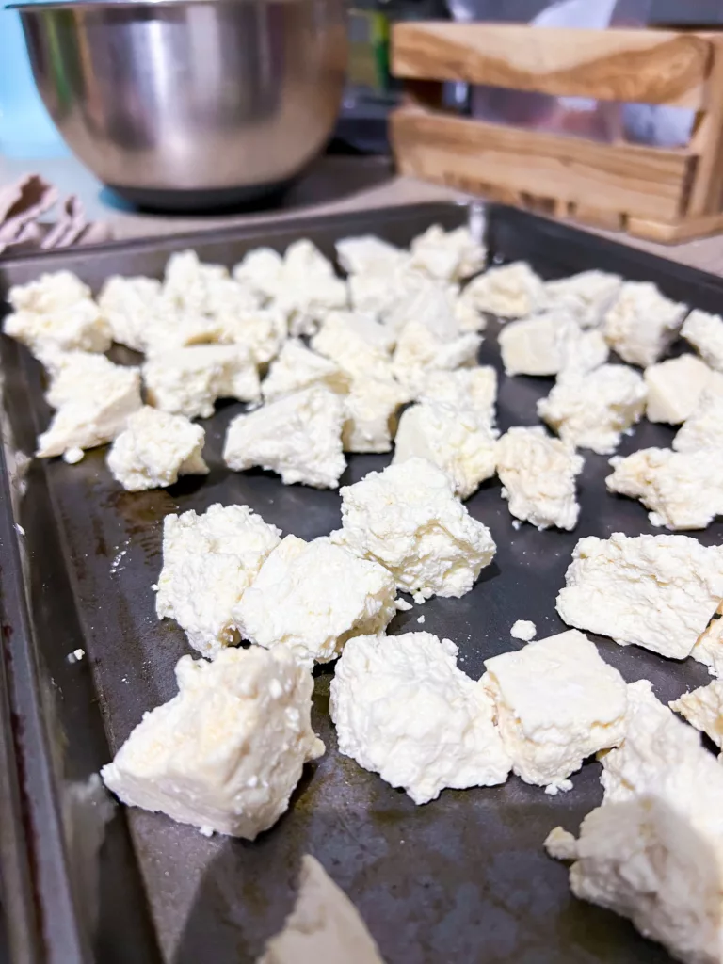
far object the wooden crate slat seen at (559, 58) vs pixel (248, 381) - the wooden crate slat seen at (559, 58)
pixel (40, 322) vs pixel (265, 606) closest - pixel (265, 606)
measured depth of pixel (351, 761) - 18.3 inches
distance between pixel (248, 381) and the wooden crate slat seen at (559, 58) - 13.3 inches
